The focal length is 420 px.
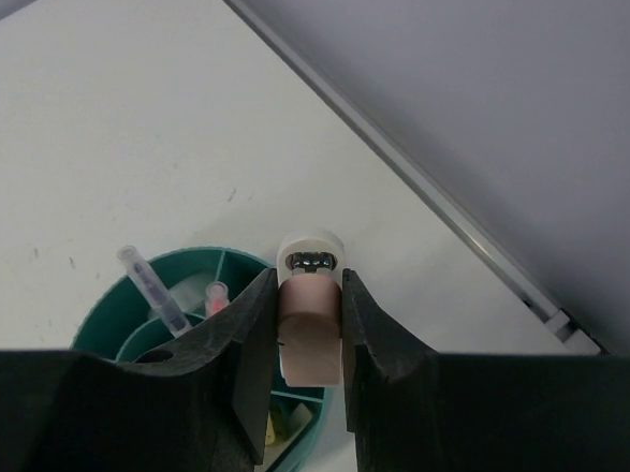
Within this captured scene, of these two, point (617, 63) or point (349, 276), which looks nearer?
point (349, 276)

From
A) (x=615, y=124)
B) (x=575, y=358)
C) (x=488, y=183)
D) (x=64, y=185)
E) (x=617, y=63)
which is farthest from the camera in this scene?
(x=64, y=185)

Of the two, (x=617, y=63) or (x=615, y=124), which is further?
(x=615, y=124)

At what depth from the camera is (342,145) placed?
378 mm

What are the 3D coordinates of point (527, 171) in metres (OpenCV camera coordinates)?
(0.151, -0.046, 0.293)

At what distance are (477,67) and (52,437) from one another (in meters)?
0.30

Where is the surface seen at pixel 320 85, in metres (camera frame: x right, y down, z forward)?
(0.005, -0.151, 0.417)

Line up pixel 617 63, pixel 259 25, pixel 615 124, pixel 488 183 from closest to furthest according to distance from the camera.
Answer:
pixel 617 63 < pixel 615 124 < pixel 488 183 < pixel 259 25

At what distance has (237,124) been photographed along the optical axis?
0.40 m

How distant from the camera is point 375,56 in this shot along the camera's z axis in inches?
14.14

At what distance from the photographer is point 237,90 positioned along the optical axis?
0.41 metres

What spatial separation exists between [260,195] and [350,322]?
282mm

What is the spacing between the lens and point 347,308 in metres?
0.11

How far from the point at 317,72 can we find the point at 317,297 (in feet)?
1.13

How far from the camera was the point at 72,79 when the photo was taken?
17.21 inches

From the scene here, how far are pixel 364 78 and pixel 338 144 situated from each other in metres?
0.07

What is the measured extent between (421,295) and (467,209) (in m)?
0.10

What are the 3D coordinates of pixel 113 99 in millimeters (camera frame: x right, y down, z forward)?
(-203, -138, 423)

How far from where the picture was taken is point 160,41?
0.45 metres

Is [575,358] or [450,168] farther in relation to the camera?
[450,168]

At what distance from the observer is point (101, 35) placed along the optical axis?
0.46 m

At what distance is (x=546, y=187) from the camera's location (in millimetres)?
286
